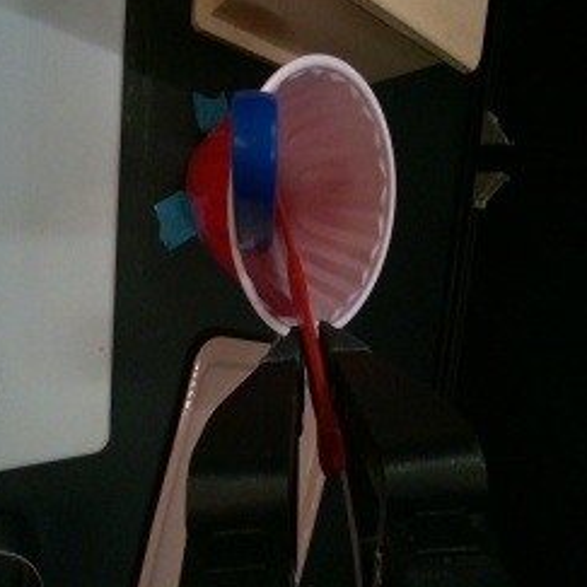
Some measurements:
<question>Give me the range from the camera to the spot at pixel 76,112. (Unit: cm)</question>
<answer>20.8 centimeters.</answer>
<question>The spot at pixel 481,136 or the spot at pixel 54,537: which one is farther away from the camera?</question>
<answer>The spot at pixel 481,136.</answer>
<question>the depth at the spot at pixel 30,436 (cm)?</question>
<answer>21.6 centimeters.</answer>
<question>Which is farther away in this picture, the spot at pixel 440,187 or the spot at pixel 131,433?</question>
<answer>The spot at pixel 440,187.</answer>
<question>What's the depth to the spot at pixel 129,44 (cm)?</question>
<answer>21.9 centimeters.</answer>
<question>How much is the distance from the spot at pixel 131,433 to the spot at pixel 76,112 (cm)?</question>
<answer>15.0 centimeters.</answer>
